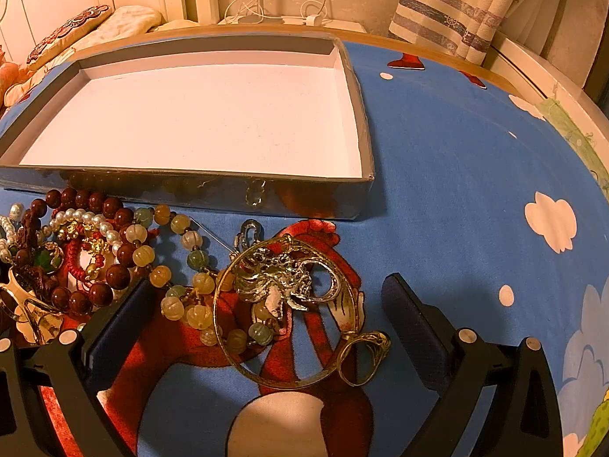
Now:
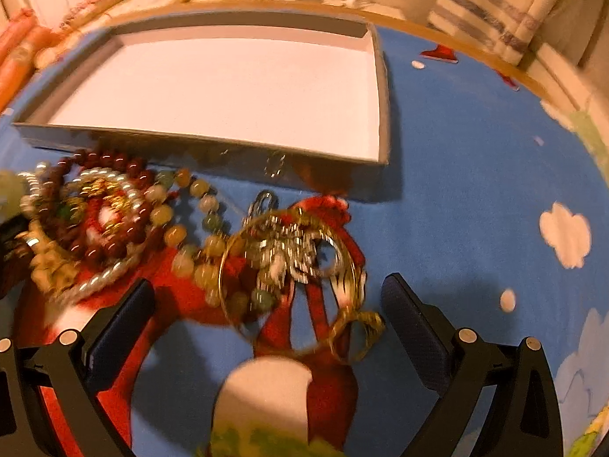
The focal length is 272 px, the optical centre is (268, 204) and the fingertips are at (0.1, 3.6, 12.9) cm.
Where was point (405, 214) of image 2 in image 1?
[394, 227]
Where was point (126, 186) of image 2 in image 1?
[103, 227]
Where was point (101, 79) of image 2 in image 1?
[69, 115]
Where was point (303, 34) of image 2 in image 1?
[269, 56]
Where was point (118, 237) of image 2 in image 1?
[101, 281]
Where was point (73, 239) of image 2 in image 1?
[54, 286]
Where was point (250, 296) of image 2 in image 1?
[247, 332]
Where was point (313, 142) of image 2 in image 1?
[292, 166]
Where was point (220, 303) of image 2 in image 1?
[217, 341]
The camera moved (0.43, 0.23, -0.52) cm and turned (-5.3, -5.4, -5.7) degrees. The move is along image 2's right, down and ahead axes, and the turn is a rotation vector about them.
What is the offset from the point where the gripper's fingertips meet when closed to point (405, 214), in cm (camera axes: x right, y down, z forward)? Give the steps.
Same point in image 1: (394, 227)
Lens distortion: too large to triangulate
Depth by eye ≈ 12.9 cm
Right of the camera ≈ 7.2 cm
Down from the camera ≈ 0.5 cm
From the fingertips = (right, down, depth) − fingertips = (7.2, 0.5, 12.9) − (0.1, 3.6, 12.9) = (7.1, -3.1, 0.0) cm
Between the fingers? no
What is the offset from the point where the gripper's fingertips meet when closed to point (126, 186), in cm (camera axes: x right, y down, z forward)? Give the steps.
Same point in image 1: (103, 227)
Lens distortion: too large to triangulate
Depth by eye ≈ 13.2 cm
Right of the camera ≈ -7.7 cm
Down from the camera ≈ -1.0 cm
From the fingertips = (right, down, depth) − fingertips = (-7.7, -1.0, 13.2) − (0.1, 3.6, 12.9) = (-7.8, -4.6, 0.3) cm
Between the fingers? no
